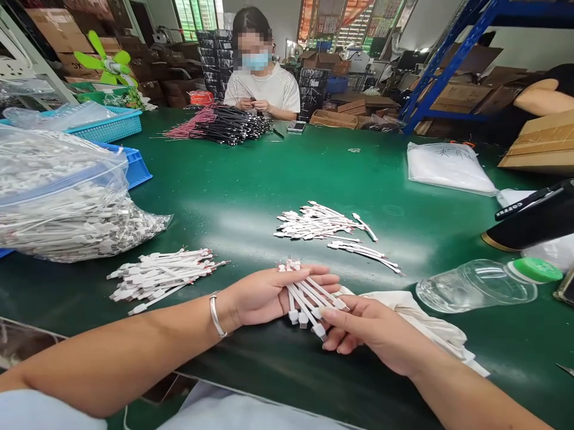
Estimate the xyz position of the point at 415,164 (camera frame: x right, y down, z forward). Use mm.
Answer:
(438, -228, 673)

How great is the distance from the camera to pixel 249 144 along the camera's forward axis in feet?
2.434

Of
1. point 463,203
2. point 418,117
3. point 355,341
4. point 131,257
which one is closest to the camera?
point 355,341

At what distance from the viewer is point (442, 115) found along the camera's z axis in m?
1.715

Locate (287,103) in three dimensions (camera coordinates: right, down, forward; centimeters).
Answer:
(0.1, -84.0, 106.6)

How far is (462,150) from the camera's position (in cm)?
71.8

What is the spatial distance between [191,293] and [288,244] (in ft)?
0.630

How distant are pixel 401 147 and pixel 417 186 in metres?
0.366

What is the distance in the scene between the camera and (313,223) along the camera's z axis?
406 mm

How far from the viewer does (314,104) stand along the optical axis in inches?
85.21

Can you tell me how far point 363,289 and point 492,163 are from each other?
953mm

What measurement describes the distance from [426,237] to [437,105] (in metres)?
2.027

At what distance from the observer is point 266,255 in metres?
0.349

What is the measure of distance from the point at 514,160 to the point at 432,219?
1.828ft

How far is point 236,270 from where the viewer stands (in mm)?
316

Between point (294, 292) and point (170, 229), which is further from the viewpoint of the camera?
point (170, 229)

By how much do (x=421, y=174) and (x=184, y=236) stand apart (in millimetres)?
721

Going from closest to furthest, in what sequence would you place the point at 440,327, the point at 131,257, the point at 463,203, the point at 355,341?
the point at 355,341, the point at 440,327, the point at 131,257, the point at 463,203

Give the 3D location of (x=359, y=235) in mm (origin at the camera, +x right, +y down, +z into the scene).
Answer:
(152, 57, 409)

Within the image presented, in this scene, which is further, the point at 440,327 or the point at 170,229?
the point at 170,229

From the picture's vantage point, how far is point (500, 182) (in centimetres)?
68.4

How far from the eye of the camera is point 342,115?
2057 millimetres

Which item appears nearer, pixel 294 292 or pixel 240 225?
pixel 294 292
